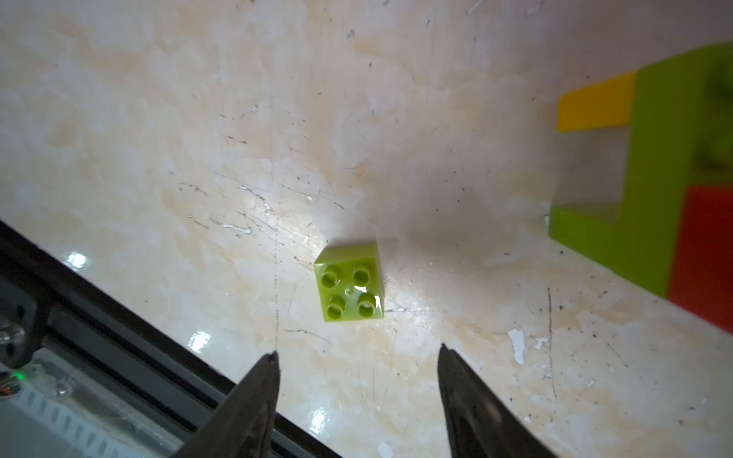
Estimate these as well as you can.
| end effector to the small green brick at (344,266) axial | 4.1 cm |
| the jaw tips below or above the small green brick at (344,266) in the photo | below |
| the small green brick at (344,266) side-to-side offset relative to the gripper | 0.7 cm left |
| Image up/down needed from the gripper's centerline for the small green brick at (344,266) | up |
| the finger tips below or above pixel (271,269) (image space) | below |
